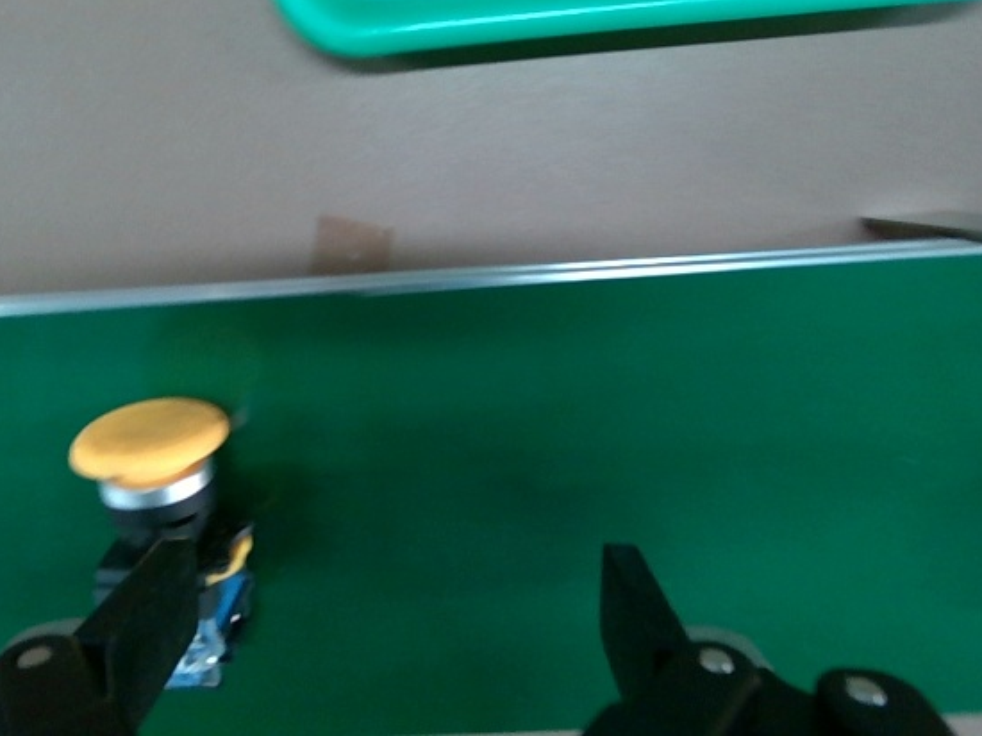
**How should I move — left/right, up/down — so the gripper aims at the button @ <152, 447> (cm)?**
left: 6.8 centimeters, up: 2.1 centimeters

**How far to go forward till I'm level with the button @ <152, 447> (cm)?**
2.2 centimeters

